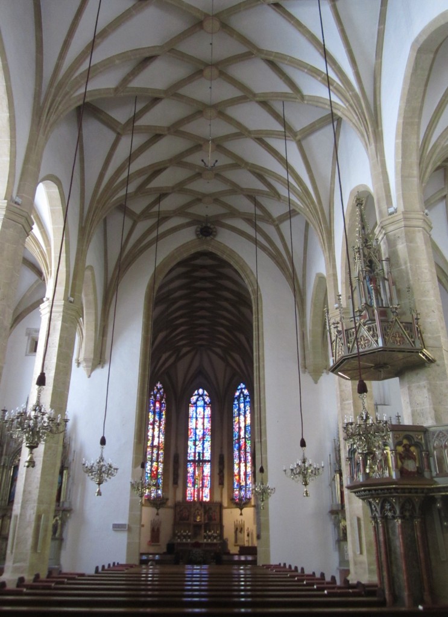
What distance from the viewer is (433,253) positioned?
15.5 m

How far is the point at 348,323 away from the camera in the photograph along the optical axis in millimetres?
13016

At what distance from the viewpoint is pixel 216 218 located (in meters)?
19.5

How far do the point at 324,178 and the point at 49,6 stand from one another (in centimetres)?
802

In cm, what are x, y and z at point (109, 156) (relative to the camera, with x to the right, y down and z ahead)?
(-318, -421, 1471)

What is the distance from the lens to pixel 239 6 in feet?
37.6

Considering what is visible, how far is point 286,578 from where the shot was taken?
9289 millimetres

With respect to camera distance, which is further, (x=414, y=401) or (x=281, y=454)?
(x=281, y=454)

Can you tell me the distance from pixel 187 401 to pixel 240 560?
37.0 ft

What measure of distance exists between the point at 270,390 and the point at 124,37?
37.7 ft

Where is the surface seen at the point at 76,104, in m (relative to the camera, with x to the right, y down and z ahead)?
(-3.26, -4.52, 11.74)

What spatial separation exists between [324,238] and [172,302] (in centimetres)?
1177

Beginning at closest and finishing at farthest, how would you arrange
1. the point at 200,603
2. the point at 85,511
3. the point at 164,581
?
the point at 200,603 → the point at 164,581 → the point at 85,511

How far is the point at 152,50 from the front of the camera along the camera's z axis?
12211mm

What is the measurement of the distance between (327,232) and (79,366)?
9502 millimetres

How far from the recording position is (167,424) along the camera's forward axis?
32812mm

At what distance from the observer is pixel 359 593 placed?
23.5 feet

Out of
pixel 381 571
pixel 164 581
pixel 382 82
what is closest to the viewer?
pixel 381 571

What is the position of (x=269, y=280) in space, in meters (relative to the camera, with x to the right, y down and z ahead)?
(1.67, -1.04, 19.61)

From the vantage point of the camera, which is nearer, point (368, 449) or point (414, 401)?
point (368, 449)

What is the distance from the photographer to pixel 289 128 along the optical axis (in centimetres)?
1452

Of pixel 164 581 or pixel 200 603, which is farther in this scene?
pixel 164 581

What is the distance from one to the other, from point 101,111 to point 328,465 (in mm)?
12526
